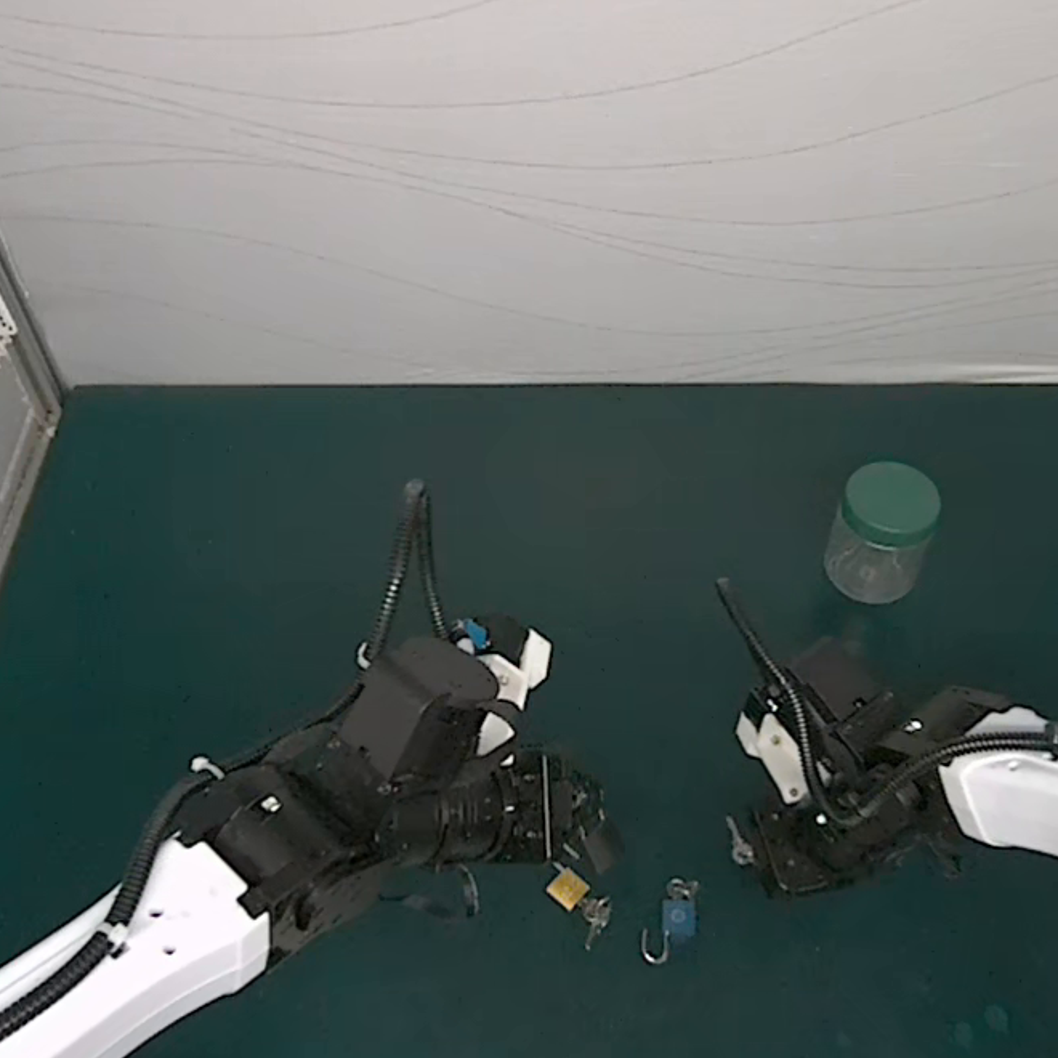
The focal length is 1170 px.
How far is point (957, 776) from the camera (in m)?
0.627
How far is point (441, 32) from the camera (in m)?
0.960
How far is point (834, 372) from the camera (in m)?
1.304
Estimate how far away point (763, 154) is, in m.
1.022
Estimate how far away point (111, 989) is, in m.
0.481
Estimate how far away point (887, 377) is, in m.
1.298
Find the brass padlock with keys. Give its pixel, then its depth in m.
(565, 887), 0.890 m
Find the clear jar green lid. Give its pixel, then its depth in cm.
(890, 508), 101.1 cm
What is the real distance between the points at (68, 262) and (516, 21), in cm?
50.5
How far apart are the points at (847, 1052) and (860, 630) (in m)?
0.397
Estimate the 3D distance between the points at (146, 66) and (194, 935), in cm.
74.9
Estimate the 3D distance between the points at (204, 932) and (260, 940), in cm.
2.7
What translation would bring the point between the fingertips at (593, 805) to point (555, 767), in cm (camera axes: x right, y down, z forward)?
-2.4, -4.6, -9.2
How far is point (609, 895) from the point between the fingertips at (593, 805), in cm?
15.8
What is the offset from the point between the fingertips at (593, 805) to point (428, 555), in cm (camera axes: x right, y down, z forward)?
-10.0, -16.7, -6.7
